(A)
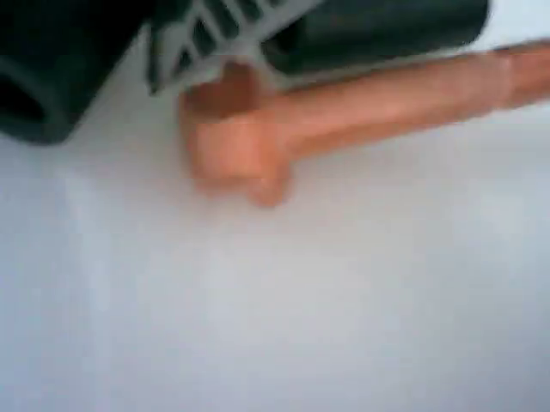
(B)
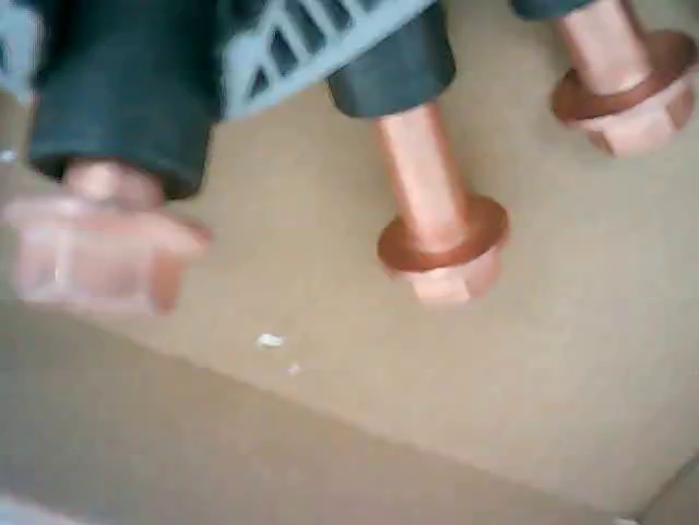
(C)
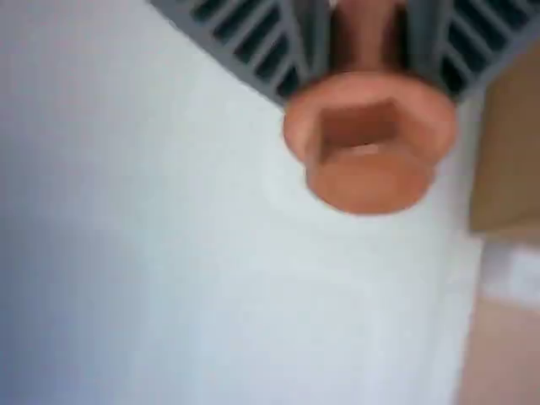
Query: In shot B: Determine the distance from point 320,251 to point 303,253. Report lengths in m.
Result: 0.005m
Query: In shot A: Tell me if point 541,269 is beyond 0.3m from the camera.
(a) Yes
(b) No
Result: b
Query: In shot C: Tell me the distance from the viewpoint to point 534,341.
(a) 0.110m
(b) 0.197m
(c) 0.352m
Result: b
